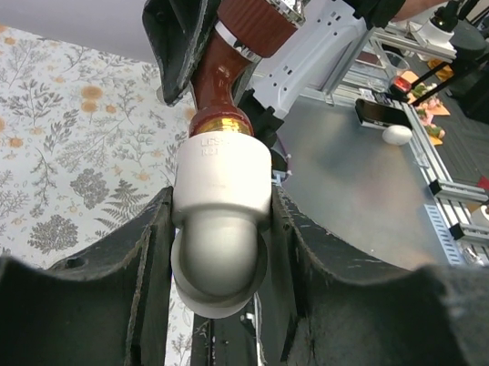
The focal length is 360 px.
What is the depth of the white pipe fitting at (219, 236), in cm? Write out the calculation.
True size ≈ 6.5 cm
Edge pixels: (216, 318), (225, 132)
Apparent size = √((225 - 216)² + (318 - 132)²) = 186 px
Depth = focal length · true size / apparent size = 360 · 6.5 / 186 = 12.6 cm
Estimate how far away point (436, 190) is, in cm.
79.9
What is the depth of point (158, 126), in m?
0.688
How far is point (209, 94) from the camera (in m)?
0.170
